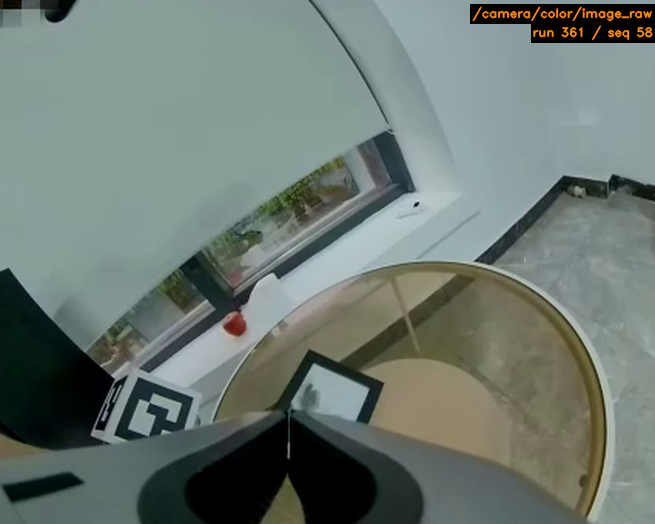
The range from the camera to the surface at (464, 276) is 41.0cm.
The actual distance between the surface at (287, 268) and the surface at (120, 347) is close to 93.8cm.
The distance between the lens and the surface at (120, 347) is 83.4cm.
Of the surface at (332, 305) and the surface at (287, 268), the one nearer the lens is the surface at (332, 305).
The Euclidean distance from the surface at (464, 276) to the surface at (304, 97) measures 71.0cm.
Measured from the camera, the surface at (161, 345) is 80.9cm away.
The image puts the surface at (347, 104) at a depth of 76.1cm.
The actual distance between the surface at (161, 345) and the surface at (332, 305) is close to 81.0cm.
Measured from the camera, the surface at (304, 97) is 70.5cm away.
